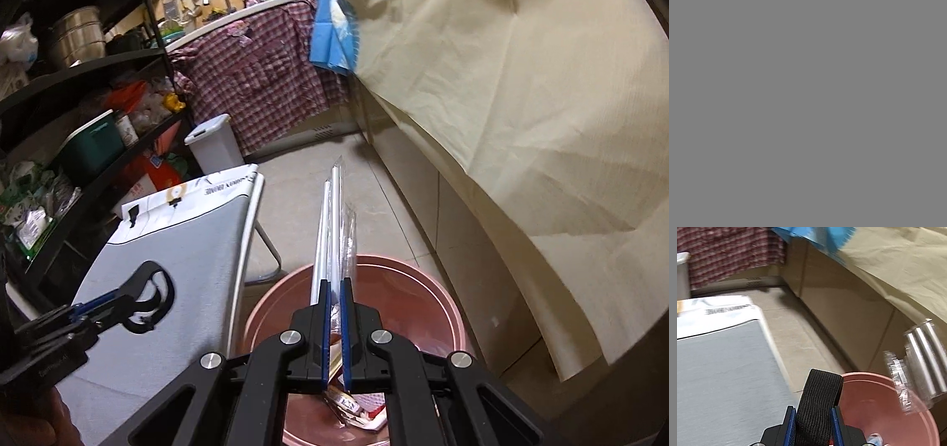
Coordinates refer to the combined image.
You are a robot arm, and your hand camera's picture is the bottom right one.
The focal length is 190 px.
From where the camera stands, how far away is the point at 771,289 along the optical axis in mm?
1338

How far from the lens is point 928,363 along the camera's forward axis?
20.5cm

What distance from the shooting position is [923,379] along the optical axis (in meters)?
0.203

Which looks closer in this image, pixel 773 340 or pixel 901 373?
pixel 901 373

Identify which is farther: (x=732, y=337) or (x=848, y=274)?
(x=848, y=274)

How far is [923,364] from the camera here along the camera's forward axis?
0.208 meters

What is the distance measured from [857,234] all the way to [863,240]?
3.1 centimetres

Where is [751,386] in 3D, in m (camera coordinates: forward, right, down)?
(0.257, -0.085, 0.068)

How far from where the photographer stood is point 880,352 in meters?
0.538

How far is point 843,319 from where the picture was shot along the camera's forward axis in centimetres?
70.0

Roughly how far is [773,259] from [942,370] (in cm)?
117.7

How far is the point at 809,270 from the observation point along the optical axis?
2.955ft

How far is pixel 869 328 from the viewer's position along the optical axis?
57.6 centimetres

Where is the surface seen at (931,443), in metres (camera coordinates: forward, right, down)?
(0.264, 0.219, 0.185)

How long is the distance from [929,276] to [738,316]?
39.5 cm

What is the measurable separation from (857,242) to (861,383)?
36.4 cm

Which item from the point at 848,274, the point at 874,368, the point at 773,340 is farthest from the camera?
the point at 773,340
